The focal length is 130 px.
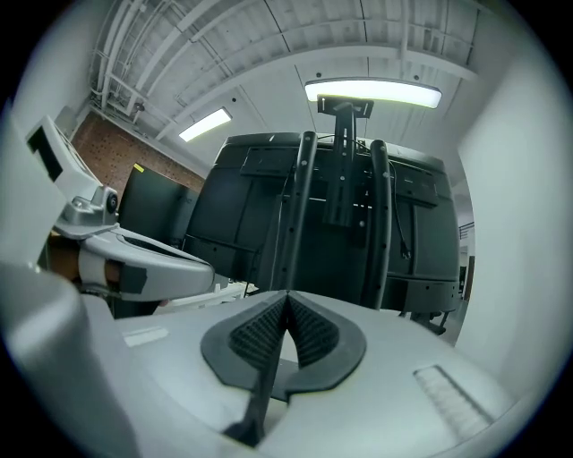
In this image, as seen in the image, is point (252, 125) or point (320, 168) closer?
point (320, 168)

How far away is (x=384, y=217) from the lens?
27.2 centimetres

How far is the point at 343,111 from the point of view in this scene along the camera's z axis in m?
0.408

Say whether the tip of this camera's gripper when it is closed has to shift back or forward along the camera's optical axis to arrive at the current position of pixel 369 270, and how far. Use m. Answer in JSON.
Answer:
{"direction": "forward", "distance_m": 0.165}

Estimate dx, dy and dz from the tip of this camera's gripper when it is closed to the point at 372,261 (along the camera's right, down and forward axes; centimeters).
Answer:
(19.6, 2.7, 16.4)

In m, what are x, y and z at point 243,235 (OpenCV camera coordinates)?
(-0.157, 0.033, 0.447)

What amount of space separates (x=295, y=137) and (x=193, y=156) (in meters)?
3.418

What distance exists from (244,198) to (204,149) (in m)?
3.027

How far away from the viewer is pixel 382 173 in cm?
29.4

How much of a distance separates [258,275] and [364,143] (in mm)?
610

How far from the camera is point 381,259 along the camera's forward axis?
0.841ft

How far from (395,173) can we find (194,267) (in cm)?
49.7

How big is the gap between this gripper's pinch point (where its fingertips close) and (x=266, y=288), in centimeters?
29.2

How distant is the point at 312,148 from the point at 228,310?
39.7 cm

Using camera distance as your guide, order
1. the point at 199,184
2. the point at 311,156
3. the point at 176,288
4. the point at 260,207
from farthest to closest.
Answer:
the point at 199,184 > the point at 260,207 > the point at 311,156 > the point at 176,288

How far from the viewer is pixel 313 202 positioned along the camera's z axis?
0.406m

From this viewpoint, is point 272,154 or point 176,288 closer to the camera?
point 176,288

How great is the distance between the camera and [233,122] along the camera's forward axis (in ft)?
5.677

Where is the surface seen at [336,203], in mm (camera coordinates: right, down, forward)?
(124, -59, 341)

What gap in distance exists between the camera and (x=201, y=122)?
1.383 meters

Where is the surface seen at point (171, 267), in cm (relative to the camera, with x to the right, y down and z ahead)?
(-7.5, 2.6, 6.8)

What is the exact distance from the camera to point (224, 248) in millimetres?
431

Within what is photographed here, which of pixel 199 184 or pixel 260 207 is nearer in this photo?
pixel 260 207

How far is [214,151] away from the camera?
2498 millimetres

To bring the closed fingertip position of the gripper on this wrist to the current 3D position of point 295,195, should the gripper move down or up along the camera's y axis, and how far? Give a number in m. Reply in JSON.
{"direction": "up", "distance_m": 0.127}

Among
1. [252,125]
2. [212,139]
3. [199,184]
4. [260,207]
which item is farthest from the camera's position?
[199,184]

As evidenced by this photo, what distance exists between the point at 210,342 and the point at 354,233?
388mm
